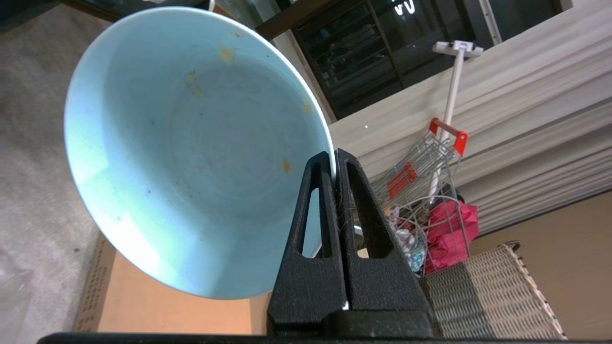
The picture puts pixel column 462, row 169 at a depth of one hundred sixty-one centimetres.
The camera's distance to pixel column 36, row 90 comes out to sixty-nine centimetres.
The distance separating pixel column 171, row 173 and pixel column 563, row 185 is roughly one hundred ninety-four centimetres.
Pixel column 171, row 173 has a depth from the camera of eighteen centimetres.
